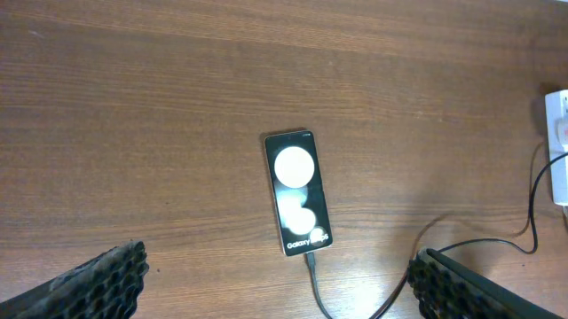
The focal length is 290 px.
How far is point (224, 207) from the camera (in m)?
0.377
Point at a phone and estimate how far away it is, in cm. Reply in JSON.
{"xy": [303, 218], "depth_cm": 39.5}
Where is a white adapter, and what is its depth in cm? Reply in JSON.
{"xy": [555, 136], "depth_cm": 51.6}
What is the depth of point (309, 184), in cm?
40.1
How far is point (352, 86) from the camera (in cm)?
43.8
